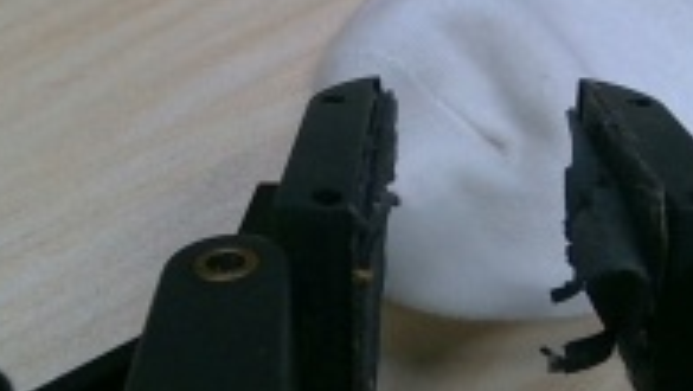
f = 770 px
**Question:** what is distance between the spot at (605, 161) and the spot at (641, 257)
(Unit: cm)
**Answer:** 1.5 cm

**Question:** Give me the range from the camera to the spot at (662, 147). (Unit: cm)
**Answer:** 8.0 cm

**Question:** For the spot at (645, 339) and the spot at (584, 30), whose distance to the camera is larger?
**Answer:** the spot at (584, 30)

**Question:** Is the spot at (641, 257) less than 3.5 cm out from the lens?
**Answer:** nope

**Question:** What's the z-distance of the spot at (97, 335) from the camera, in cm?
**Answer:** 11.6 cm

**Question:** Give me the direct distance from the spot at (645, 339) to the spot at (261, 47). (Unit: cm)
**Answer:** 8.7 cm

